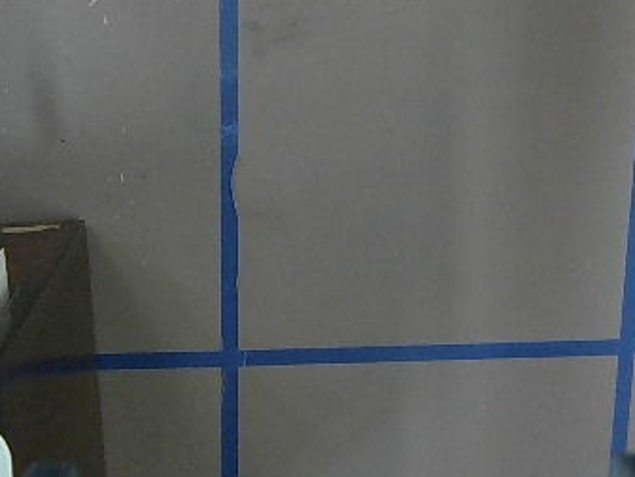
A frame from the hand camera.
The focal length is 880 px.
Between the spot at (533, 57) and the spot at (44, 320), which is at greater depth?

the spot at (533, 57)

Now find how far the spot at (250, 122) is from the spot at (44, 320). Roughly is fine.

166mm

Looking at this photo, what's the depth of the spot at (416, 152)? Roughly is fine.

496mm

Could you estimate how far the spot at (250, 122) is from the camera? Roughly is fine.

480mm

